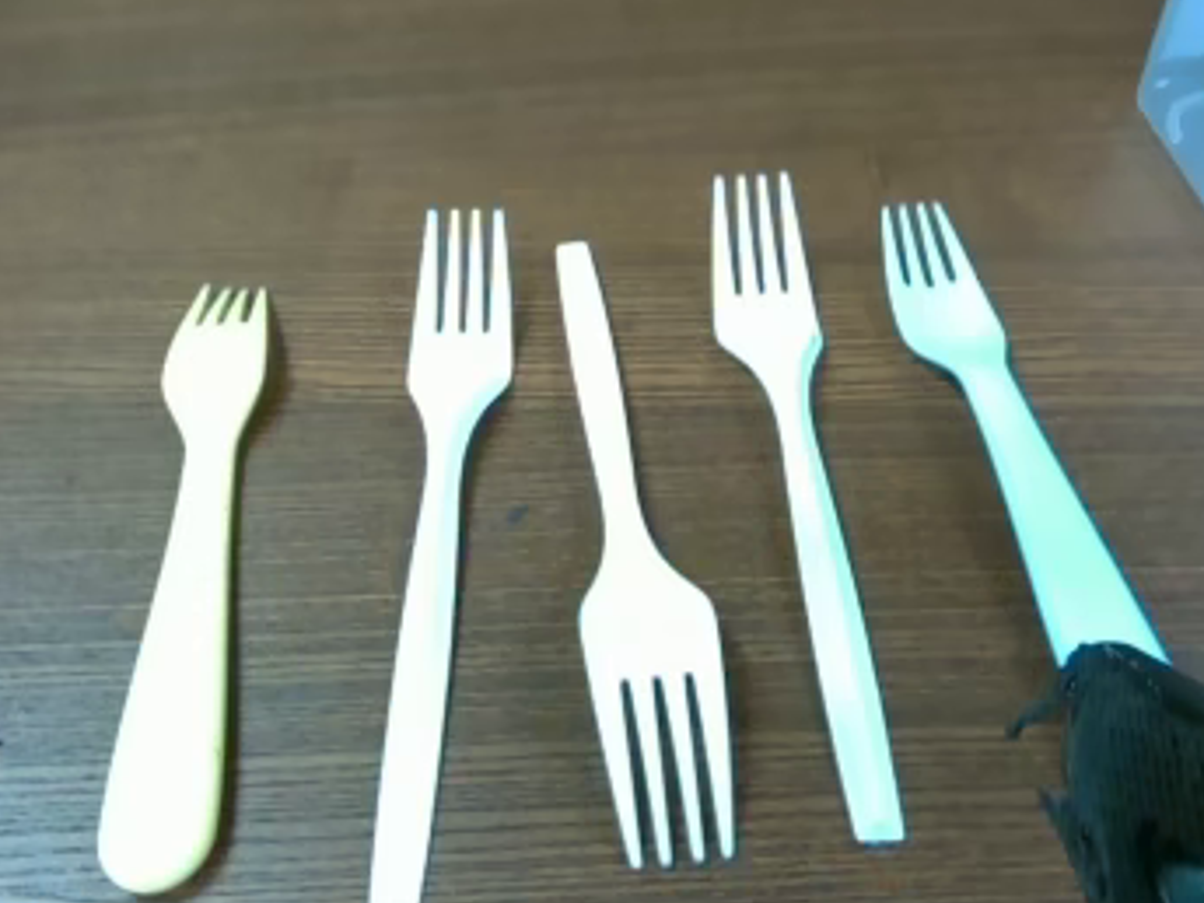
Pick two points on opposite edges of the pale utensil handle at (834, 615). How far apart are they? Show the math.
Actual size: about 10.6 cm
Edges: (789, 386), (880, 842)
Apparent size = sqrt((880 - 789)^2 + (842 - 386)^2) = 465 px
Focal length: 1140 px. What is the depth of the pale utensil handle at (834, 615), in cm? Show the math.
Distance = focal length * actual size / apparent size = 1140 * 10.6 / 465 = 26.0 cm
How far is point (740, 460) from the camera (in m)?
0.272
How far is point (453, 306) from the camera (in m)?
0.311
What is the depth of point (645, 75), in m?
0.387
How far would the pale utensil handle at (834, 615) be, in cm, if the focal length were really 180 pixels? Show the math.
Distance = focal length * actual size / apparent size = 180 * 10.6 / 465 = 4.1 cm
